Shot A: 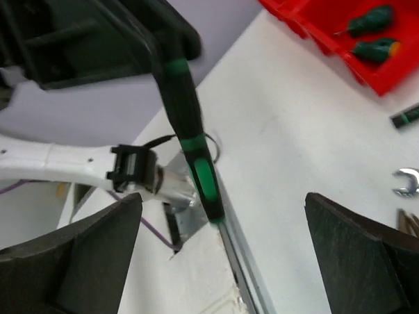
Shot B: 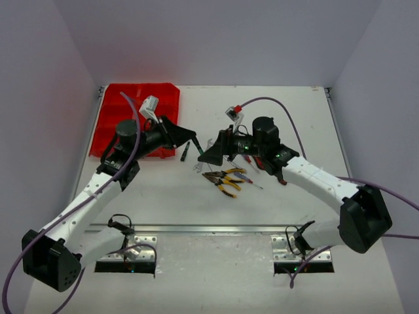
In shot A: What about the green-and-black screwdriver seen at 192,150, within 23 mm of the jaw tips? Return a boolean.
false
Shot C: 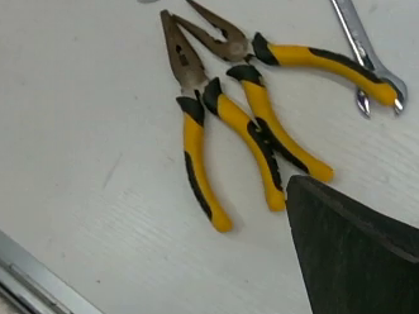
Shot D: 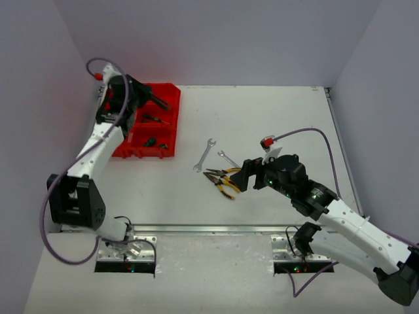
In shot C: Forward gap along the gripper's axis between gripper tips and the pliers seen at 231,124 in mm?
129 mm
